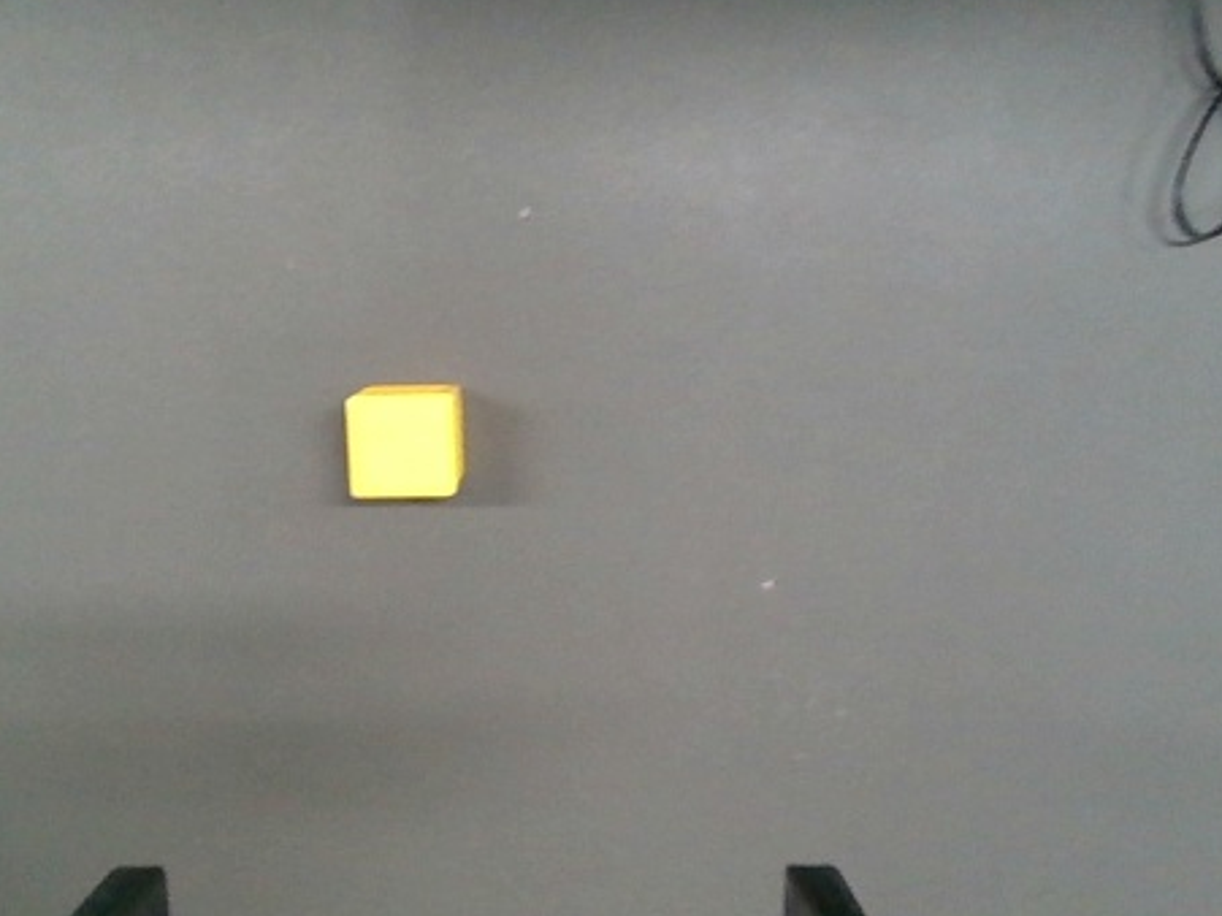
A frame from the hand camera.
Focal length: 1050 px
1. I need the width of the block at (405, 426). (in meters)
Just about 0.055 m.
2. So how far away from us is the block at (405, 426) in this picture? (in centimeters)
50.6 cm.
